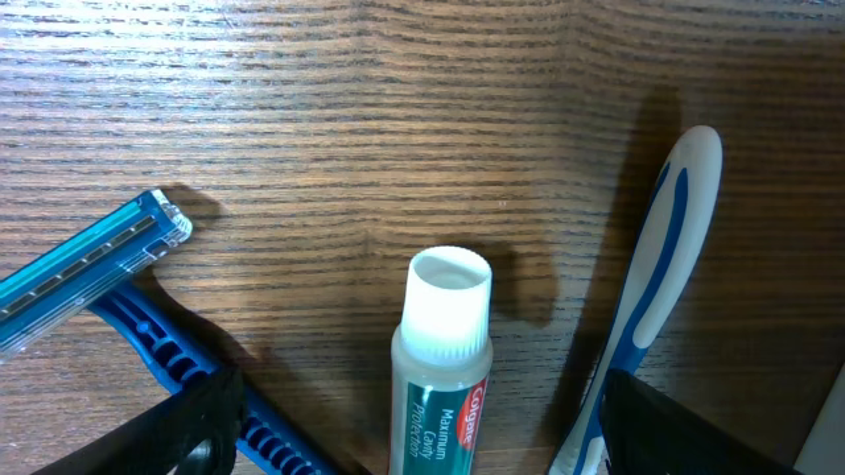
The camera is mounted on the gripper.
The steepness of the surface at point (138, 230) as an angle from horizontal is 47 degrees.
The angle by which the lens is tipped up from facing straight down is 27 degrees.
